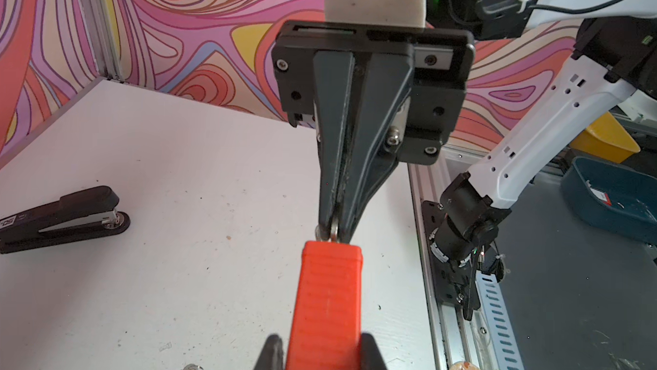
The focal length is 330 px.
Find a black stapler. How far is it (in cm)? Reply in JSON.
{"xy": [83, 217], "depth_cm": 48.3}
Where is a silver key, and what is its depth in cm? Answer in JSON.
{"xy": [191, 369], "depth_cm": 38.8}
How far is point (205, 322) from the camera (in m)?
0.428
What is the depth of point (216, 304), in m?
0.446
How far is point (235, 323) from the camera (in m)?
0.433
